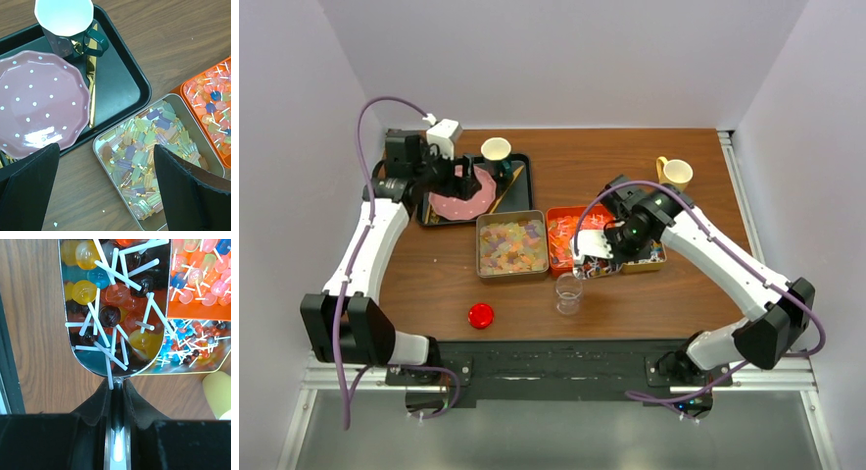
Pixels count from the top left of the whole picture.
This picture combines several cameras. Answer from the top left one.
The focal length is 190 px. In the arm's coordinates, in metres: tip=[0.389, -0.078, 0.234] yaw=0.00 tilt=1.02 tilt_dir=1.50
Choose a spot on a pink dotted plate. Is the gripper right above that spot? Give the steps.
Pink dotted plate: pixel (31, 101)
Spot straight below the gripper: (96, 149)
Gap right in the picture ~ -0.121 m
Gap up in the picture ~ 0.085 m
Picture right, in the arm's axes = (cos(yaw), sin(yaw)) = (cos(0.00), sin(0.00)) = (1.000, 0.000)
Picture up, in the arm's axes = (-sin(yaw), cos(yaw)) = (0.000, 1.000)
Move = gap right * picture right + gap up * picture up = -0.121 * (1.000, 0.000) + 0.085 * (0.000, 1.000) = (-0.121, 0.085) m
New position = tip + move = (0.389, -0.078) + (-0.121, 0.085) = (0.268, 0.007) m
Distance to move = sqrt((-0.121)**2 + 0.085**2) = 0.148 m
Lined up (within 0.02 m)? 0.148 >= 0.02, so no
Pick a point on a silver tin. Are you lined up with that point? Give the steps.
Silver tin: pixel (147, 139)
Spot straight below the gripper: (96, 149)
Gap right in the picture ~ 0.100 m
Gap up in the picture ~ 0.019 m
Picture right, in the arm's axes = (cos(yaw), sin(yaw)) = (cos(0.00), sin(0.00)) = (1.000, 0.000)
Picture up, in the arm's axes = (-sin(yaw), cos(yaw)) = (0.000, 1.000)
Move = gap right * picture right + gap up * picture up = 0.100 * (1.000, 0.000) + 0.019 * (0.000, 1.000) = (0.100, 0.019) m
New position = tip + move = (0.389, -0.078) + (0.100, 0.019) = (0.489, -0.059) m
Distance to move = sqrt(0.100**2 + 0.019**2) = 0.102 m
Lined up (within 0.02 m)? 0.102 >= 0.02, so no
